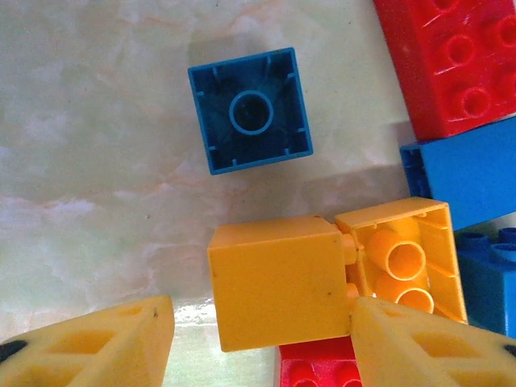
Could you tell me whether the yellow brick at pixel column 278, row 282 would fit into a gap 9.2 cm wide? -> Yes
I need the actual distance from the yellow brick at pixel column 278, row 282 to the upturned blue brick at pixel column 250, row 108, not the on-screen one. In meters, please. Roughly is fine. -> 0.06 m
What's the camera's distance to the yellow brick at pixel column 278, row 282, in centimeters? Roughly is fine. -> 9 cm
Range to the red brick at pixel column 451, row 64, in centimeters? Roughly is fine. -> 9 cm
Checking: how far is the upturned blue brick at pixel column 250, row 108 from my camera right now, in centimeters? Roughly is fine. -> 11 cm
